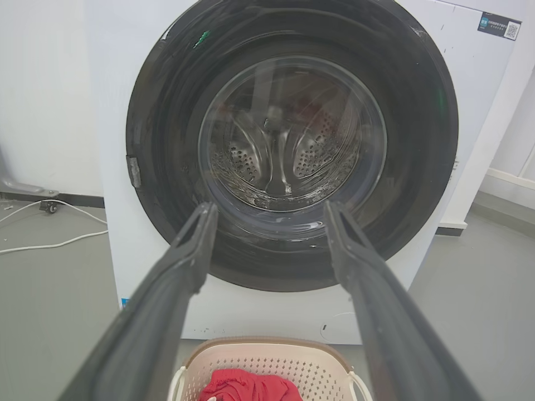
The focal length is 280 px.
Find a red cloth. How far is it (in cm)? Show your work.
Position in the image: (236, 385)
Edges: (207, 385), (294, 385)
Apparent span = 294 - 207 = 87 px
Physical span ≈ 16.4 cm
Depth = focal length * physical span / apparent span = 280 * 16.4 / 87 = 52.8 cm
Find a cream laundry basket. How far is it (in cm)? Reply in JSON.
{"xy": [306, 362], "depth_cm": 53.5}
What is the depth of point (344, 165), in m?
0.50
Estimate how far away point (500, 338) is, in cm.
77.6
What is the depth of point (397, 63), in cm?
36.4
